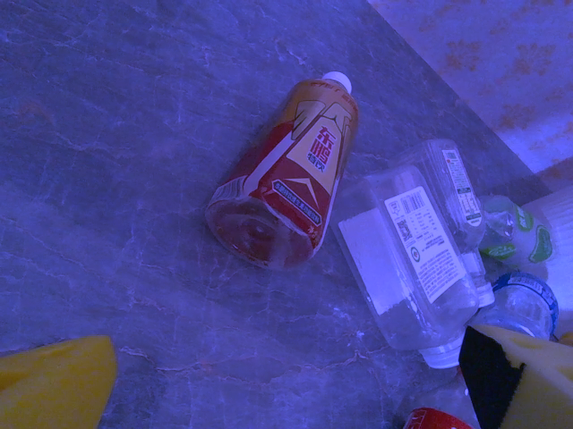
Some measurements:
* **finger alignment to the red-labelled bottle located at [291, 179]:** 0.002m right / 0.002m up
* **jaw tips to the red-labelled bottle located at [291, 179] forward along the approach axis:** 0.124m
